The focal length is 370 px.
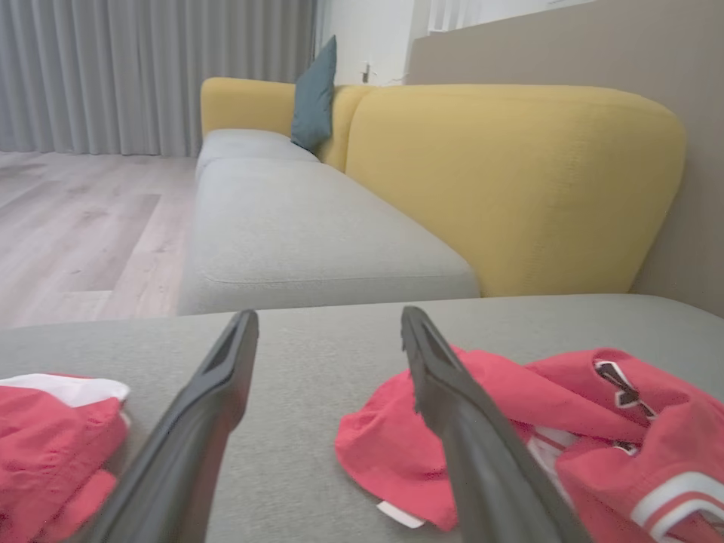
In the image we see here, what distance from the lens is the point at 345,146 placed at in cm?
166.6

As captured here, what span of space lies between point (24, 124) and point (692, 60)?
414.0 centimetres

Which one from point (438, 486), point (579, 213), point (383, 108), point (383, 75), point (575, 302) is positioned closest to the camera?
point (438, 486)

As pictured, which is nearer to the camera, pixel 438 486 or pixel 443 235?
pixel 438 486

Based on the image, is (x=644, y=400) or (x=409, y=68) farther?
(x=409, y=68)

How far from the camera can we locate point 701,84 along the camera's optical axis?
716 millimetres

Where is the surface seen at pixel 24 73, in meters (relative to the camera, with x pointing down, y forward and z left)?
(-1.619, 2.693, 2.721)

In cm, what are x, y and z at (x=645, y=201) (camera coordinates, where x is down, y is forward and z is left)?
(-12.6, 70.7, -51.3)

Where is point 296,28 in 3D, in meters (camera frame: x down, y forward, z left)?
(-2.185, 3.315, 0.586)

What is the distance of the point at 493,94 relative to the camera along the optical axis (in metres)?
0.84

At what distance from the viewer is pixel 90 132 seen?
3.01 m

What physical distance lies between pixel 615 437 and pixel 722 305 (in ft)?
2.25

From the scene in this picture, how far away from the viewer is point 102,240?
1.43 metres

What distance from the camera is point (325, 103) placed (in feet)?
5.79

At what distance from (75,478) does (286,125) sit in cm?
280.0

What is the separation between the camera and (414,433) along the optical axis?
253 mm

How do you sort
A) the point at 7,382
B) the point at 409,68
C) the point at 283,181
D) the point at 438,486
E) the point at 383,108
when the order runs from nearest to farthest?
the point at 438,486 < the point at 7,382 < the point at 283,181 < the point at 383,108 < the point at 409,68

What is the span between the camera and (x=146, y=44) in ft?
9.63

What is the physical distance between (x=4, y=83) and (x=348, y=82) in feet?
9.21

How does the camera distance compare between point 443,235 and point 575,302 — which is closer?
point 575,302

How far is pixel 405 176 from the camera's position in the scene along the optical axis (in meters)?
1.13

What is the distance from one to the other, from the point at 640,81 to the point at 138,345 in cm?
105.3

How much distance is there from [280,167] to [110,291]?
70.9 cm
